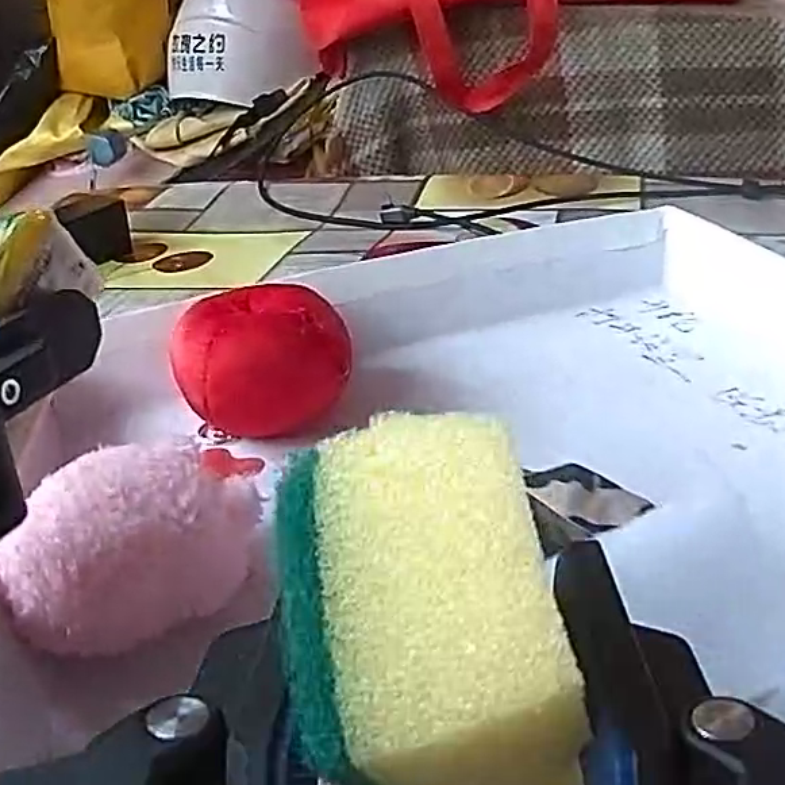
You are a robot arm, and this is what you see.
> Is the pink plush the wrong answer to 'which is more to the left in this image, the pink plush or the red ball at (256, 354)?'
no
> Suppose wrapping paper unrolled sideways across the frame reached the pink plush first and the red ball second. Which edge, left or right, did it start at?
left
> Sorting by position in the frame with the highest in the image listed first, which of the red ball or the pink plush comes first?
the red ball
